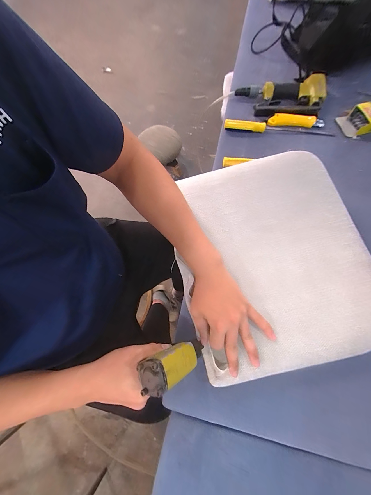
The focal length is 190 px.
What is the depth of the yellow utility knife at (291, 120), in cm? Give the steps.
Opposite edges: (266, 120), (324, 122)
Physical size parallel to the image plane ≈ 16.4 cm
Size in pixels = √((324 − 266)² + (122 − 120)²) = 58 px
Distance = focal length × physical size / size in pixels = 190 × 16.4 / 58 = 53.7 cm
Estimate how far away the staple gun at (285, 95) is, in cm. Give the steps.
Opposite edges: (233, 95), (326, 92)
Physical size parallel to the image plane ≈ 27.2 cm
Size in pixels = √((326 − 233)² + (95 − 92)²) = 93 px
Distance = focal length × physical size / size in pixels = 190 × 27.2 / 93 = 55.6 cm
